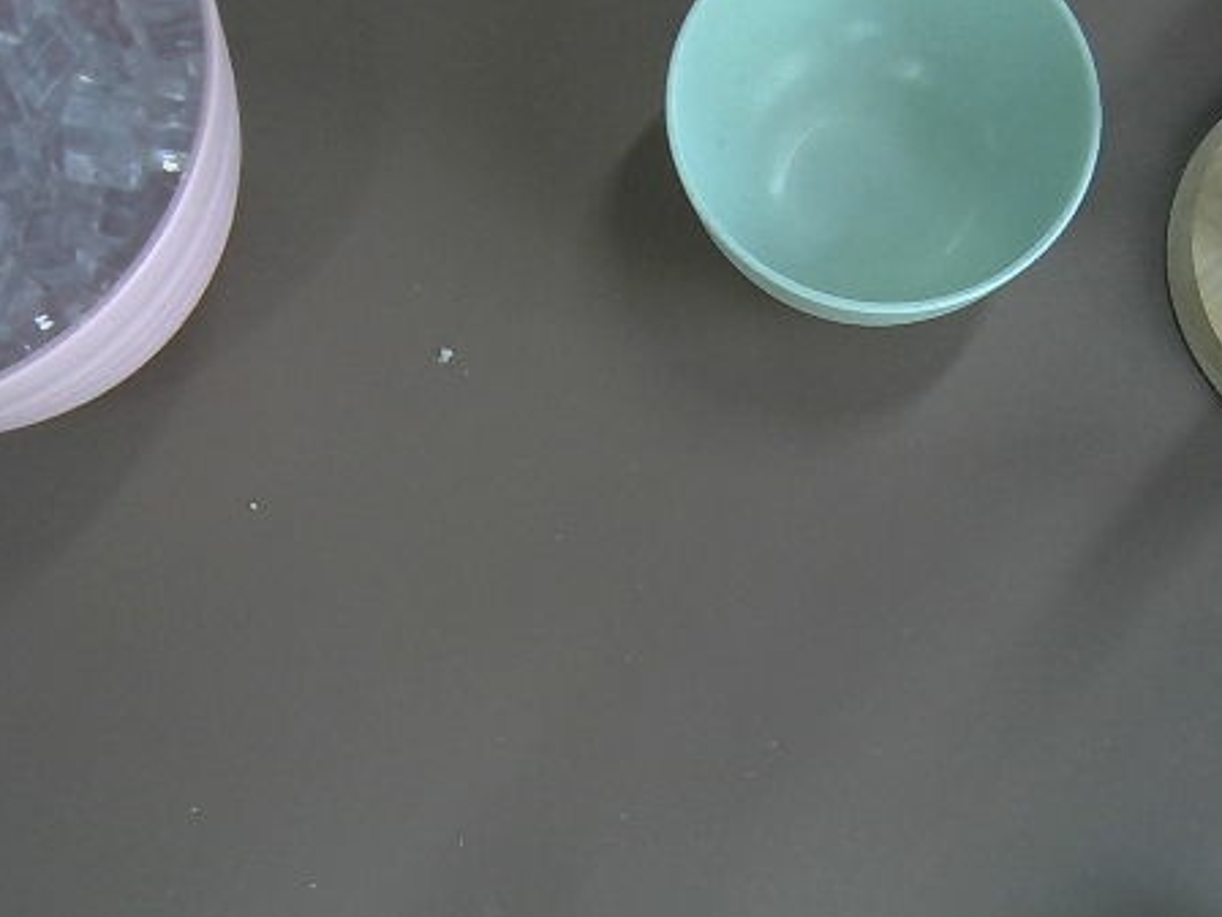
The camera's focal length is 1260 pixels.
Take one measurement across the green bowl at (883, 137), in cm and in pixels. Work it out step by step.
Actual size ≈ 13.0 cm
Edge pixels: (673, 149), (1095, 149)
Apparent size = 1095 - 673 = 422 px
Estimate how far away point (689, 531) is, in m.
0.42
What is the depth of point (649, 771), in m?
0.41
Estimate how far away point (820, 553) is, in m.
0.42
